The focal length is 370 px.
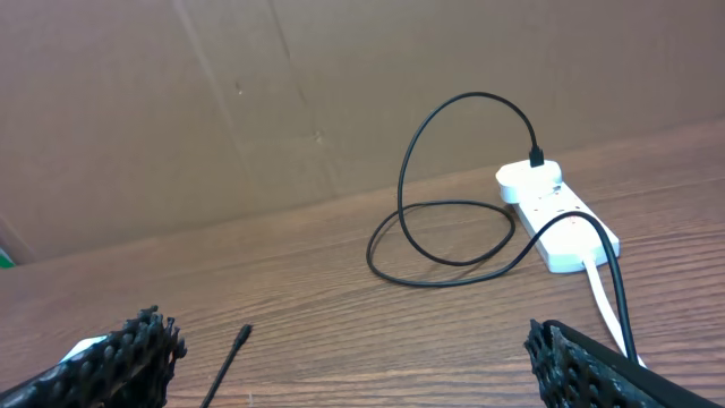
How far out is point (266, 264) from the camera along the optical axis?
520mm

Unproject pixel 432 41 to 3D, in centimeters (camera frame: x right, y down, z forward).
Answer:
(10.6, -23.3, 53.0)

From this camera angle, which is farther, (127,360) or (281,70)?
(281,70)

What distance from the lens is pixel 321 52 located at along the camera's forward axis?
21.93 inches

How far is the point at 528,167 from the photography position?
428 mm

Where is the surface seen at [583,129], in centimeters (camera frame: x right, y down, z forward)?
(34.6, -11.1, 56.0)

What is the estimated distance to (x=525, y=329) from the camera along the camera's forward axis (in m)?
0.302

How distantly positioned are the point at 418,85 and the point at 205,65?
34.3 cm

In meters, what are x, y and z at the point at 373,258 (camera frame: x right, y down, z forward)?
(0.018, 0.070, 0.455)

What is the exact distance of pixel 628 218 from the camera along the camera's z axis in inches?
15.31

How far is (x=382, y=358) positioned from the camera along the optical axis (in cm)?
31.7

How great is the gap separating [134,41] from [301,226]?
0.404 meters

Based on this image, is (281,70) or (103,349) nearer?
(103,349)

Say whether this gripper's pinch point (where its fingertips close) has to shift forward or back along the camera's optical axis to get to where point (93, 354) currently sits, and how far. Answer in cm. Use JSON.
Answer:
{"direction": "back", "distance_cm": 2.5}

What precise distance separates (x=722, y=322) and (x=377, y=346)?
25.6cm

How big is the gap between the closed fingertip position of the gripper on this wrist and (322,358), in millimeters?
266

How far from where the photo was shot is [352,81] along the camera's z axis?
22.42 inches

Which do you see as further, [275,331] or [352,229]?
[352,229]

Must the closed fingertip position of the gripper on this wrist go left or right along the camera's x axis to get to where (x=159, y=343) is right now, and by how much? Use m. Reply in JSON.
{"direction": "left", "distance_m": 0.047}

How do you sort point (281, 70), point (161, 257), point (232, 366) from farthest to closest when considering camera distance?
point (161, 257)
point (281, 70)
point (232, 366)

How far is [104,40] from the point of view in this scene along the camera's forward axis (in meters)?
0.596

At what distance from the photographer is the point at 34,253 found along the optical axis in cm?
87.4

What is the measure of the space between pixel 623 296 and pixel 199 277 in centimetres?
51.3

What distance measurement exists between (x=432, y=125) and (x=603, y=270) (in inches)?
12.98

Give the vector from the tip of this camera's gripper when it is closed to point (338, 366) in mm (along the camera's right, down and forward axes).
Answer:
(-18, 110, 228)

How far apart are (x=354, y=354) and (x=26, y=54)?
0.754 m

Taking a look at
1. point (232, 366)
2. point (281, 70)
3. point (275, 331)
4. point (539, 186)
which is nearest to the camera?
point (232, 366)
